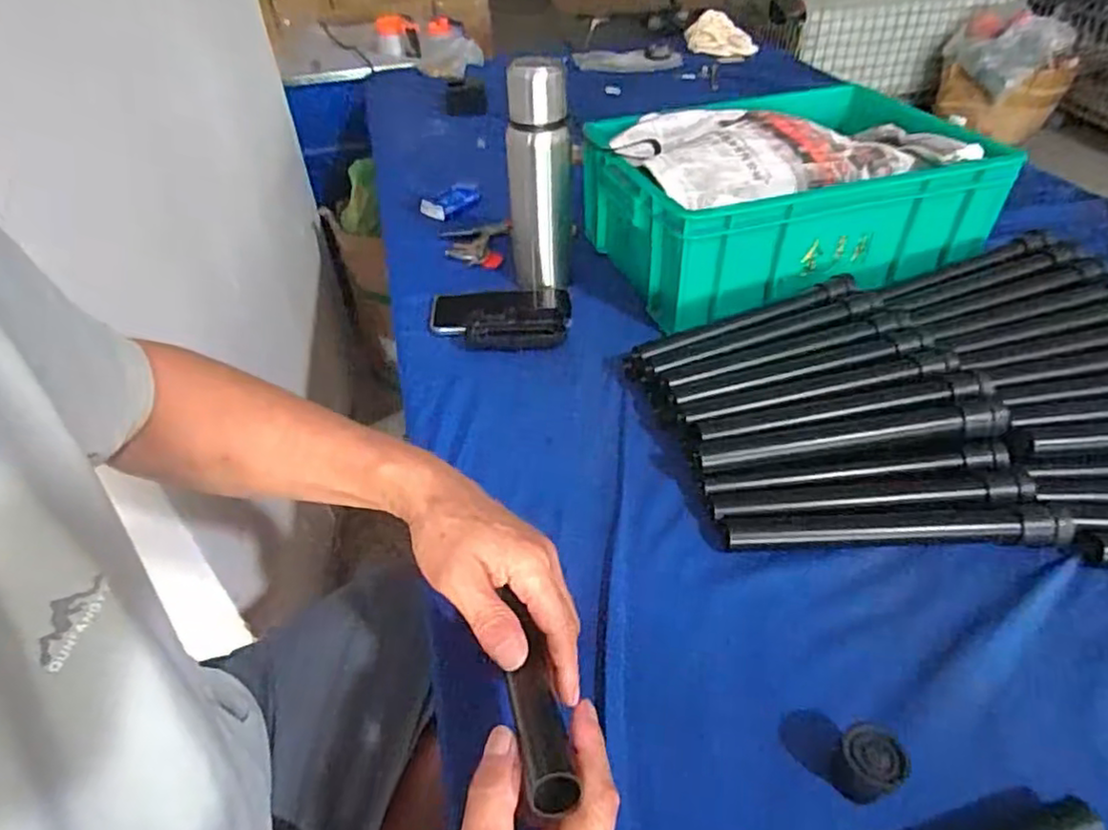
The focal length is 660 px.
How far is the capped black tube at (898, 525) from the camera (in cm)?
50.8
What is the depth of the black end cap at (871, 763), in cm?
37.5
